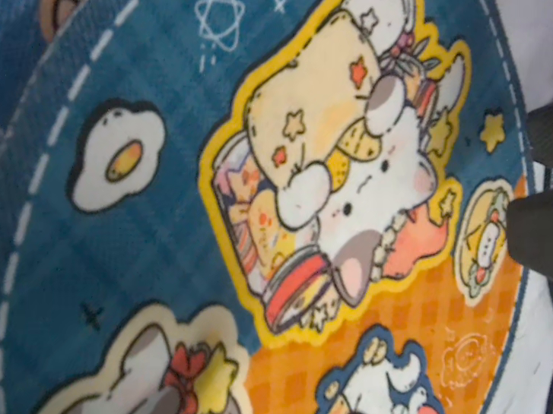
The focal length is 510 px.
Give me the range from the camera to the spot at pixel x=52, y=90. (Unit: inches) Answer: I'd say 3.2 in.
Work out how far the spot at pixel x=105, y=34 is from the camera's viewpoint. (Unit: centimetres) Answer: Depth: 8.5 cm.
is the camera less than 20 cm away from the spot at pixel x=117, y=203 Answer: yes
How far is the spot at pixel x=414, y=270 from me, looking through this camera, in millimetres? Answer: About 158 mm from the camera.
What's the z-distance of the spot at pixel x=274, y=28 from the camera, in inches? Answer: 4.3 in from the camera.
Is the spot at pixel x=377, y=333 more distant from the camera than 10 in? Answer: no
